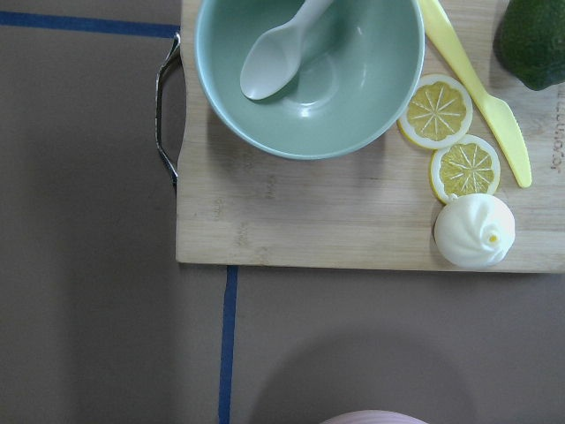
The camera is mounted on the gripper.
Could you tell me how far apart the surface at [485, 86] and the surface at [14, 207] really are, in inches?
15.1 inches
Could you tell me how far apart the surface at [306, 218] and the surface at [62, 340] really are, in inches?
8.6 inches
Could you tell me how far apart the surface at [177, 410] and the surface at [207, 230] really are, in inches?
6.0 inches
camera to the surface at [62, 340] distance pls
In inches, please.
12.8 inches
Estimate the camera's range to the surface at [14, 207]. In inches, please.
12.4 inches
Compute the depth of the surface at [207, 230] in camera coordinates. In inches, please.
12.6 inches
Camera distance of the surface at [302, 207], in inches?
12.7 inches
